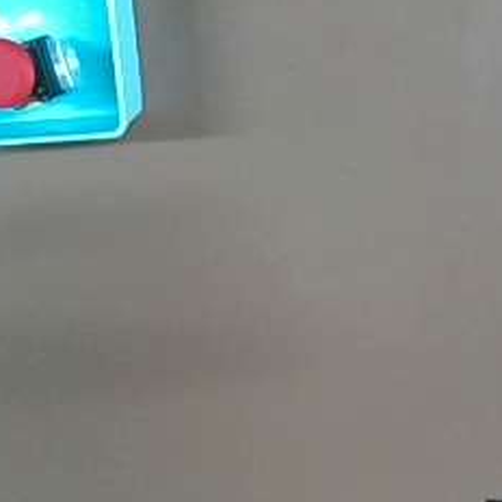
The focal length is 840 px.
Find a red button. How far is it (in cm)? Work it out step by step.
Position in the image: (1, 76)
Opposite edges: (1, 37), (1, 107)
Size in pixels = 107 - 37 = 70 px
Actual size ≈ 3.8 cm
Depth = focal length * actual size / size in pixels = 840 * 3.8 / 70 = 45.6 cm
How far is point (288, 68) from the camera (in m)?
0.530
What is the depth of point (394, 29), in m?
0.522
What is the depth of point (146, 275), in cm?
55.9
